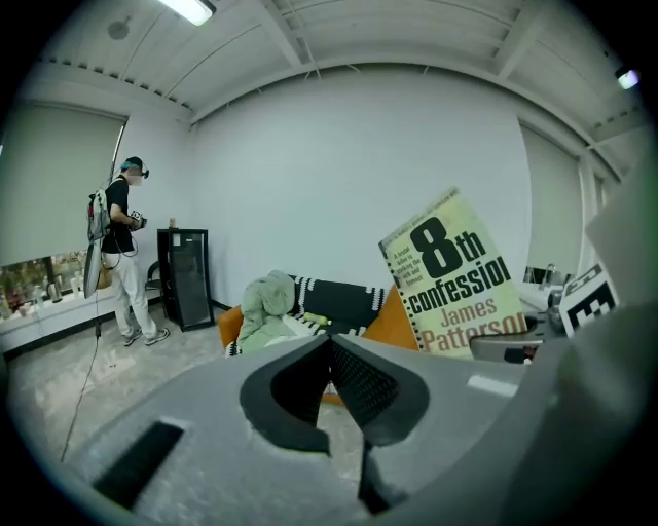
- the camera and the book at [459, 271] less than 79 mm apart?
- no
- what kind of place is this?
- a room with white walls
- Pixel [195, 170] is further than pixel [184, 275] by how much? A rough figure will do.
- 464 mm behind.
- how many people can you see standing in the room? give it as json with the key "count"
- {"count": 1}
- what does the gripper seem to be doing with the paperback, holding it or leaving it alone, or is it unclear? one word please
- unclear
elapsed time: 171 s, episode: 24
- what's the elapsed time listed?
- the elapsed time is 171 s.
